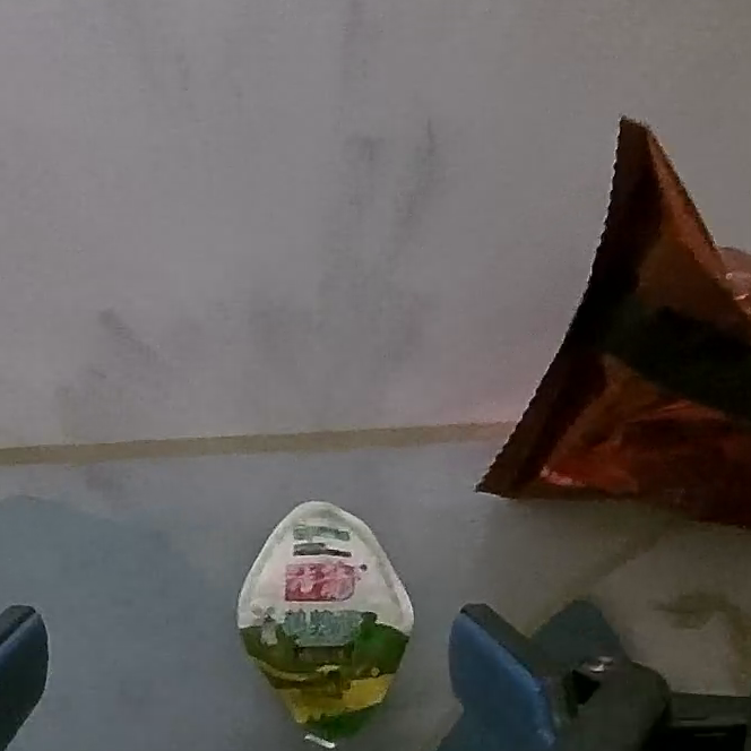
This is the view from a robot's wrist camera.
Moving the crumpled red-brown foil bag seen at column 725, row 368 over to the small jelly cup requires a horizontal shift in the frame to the left.
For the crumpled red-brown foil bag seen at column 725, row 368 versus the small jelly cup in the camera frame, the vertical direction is up.
